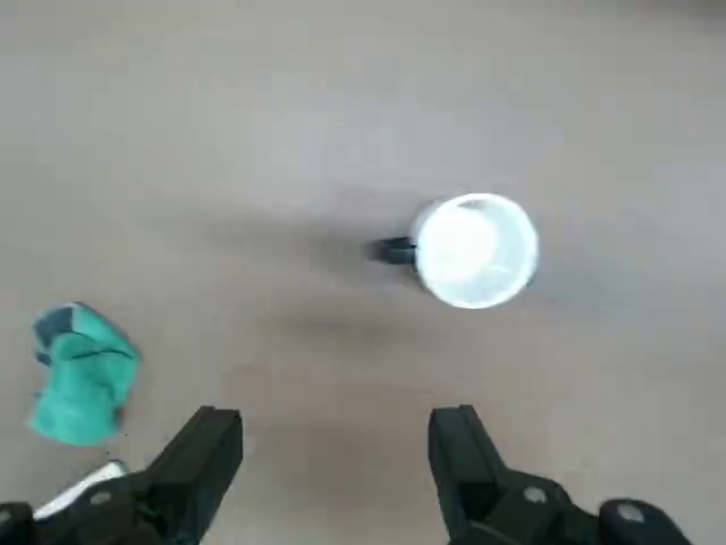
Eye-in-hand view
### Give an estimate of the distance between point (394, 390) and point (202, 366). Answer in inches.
7.9 in

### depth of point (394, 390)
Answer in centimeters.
46.7 cm

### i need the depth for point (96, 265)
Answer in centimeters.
42.7 cm

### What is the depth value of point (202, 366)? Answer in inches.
17.8 in

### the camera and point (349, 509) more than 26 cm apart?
yes

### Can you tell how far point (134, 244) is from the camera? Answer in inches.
16.7 in

